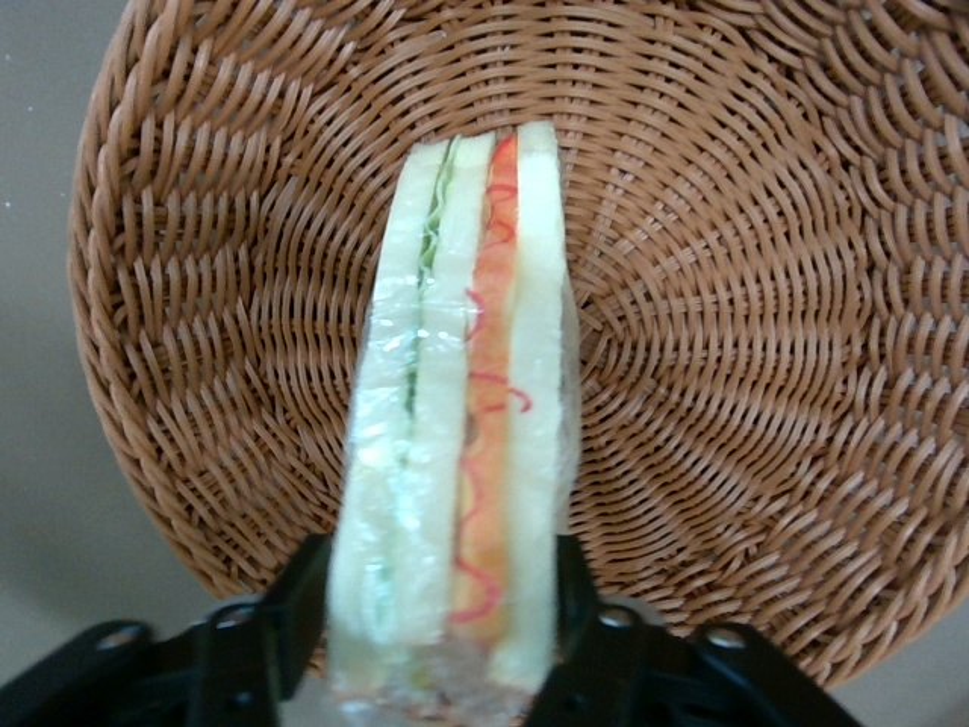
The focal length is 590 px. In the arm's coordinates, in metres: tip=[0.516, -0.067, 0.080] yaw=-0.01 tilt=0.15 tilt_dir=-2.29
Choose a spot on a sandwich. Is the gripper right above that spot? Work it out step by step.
Sandwich: pixel (439, 636)
Spot straight below the gripper: (445, 559)
Error right in the picture ≈ 0.007 m
Error up in the picture ≈ 0.013 m (measured in the arm's xy plane; from this camera angle, the point appears below the landing spot)
Picture right, in the arm's axes = (cos(yaw), sin(yaw)) = (cos(-0.01), sin(-0.01)) = (1.000, -0.010)
Picture up, in the arm's axes = (-sin(yaw), cos(yaw)) = (0.010, 1.000)
Move = error right × picture right + error up × picture up = 0.007 × (1.000, -0.010) + 0.013 × (0.010, 1.000) = (0.007, 0.013) m
Goal = tip + move = (0.516, -0.067) + (0.007, 0.013) = (0.523, -0.054) m
Length of the move = √(0.007² + 0.013²) = 0.015 m
Lined up (within 0.02 m)? 0.015 < 0.02, so yes
